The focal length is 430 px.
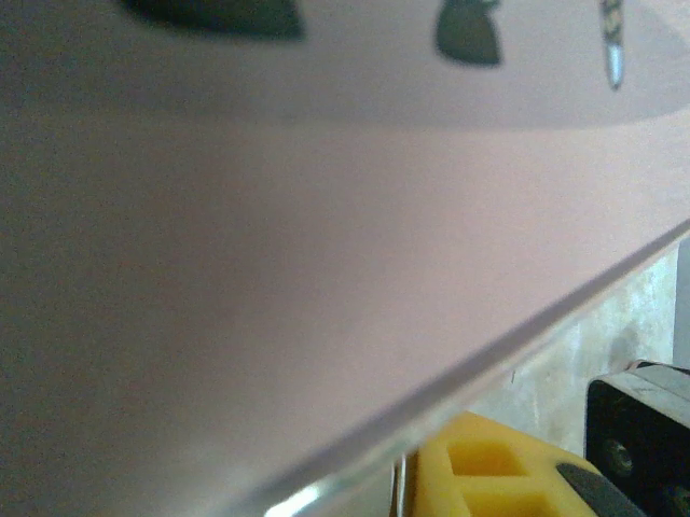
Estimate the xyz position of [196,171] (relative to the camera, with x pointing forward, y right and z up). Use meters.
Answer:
(0.102, -0.034, 0.022)

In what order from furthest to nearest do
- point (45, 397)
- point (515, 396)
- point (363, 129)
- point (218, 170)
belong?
point (515, 396) > point (363, 129) > point (218, 170) > point (45, 397)

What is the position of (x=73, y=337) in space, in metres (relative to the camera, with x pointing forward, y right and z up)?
(0.088, -0.056, -0.016)

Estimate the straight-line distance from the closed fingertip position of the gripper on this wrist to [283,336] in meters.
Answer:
0.034

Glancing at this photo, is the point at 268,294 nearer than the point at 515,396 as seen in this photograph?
Yes

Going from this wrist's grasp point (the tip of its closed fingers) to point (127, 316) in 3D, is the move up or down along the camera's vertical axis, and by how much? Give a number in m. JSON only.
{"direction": "up", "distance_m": 0.022}

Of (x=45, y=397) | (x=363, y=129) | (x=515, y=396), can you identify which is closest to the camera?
(x=45, y=397)

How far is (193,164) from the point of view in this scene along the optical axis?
3.99 inches

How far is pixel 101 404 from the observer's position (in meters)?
0.092

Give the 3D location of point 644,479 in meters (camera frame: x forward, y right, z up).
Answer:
(0.109, 0.079, -0.056)

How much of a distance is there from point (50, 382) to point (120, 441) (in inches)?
0.80

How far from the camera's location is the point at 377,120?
0.137 meters

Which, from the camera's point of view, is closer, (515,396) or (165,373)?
(165,373)

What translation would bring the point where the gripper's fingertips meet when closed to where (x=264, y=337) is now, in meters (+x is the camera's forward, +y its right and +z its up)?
(0.023, -0.021, 0.013)

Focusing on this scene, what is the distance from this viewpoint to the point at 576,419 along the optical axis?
0.256m

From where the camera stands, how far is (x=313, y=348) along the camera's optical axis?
0.415ft

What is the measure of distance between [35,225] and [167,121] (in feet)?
0.116

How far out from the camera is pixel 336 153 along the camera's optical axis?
0.419 ft

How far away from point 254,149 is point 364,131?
0.131ft

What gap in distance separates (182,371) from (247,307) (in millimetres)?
22

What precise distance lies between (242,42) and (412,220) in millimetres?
78

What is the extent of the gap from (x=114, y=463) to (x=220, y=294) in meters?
0.044

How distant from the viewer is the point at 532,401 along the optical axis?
0.216 m

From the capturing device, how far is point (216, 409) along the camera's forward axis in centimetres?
10.8

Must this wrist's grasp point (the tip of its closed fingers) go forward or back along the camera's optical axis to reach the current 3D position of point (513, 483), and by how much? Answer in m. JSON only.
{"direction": "back", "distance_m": 0.035}

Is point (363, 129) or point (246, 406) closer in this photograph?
point (246, 406)

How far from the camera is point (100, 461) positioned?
92 mm
